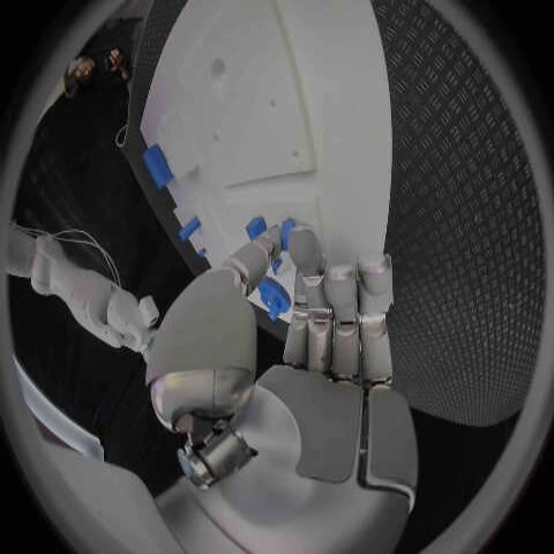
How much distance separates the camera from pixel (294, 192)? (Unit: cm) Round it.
12
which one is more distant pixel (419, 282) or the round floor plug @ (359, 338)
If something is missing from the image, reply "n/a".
n/a
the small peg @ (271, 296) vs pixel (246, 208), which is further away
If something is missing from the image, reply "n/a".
small peg @ (271, 296)
